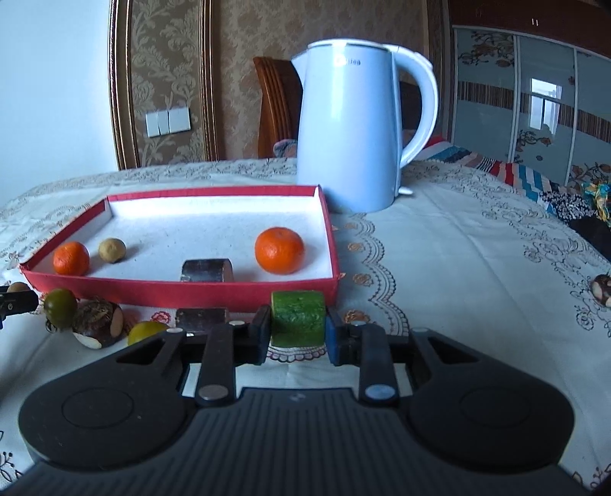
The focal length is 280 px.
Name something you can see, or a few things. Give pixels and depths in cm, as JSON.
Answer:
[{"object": "green chunk", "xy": [298, 322], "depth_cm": 12.5}, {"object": "red tray", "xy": [229, 296], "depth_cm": 19.2}]

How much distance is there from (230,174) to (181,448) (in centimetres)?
53.0

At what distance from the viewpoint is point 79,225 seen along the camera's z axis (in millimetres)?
294

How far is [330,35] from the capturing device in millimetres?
1303

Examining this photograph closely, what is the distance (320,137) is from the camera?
1.158 feet

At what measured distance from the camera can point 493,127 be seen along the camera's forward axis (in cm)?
253.6

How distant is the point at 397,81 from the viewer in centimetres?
32.3

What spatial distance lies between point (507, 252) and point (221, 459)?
0.35m

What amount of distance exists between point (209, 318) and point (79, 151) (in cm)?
103.3

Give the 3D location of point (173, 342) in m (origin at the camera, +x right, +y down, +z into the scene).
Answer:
(-0.039, 0.032, 0.080)

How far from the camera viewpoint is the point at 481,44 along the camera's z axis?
7.192 ft

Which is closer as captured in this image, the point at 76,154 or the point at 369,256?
the point at 369,256

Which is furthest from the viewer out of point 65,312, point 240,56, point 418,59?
point 240,56

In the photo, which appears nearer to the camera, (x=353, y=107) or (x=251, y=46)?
(x=353, y=107)

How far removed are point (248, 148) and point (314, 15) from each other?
86.4 cm

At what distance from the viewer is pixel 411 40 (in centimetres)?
180.9

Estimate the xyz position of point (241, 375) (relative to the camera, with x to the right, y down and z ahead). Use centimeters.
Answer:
(-3.3, 8.1, 15.7)

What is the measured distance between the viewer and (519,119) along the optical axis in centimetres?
225.4
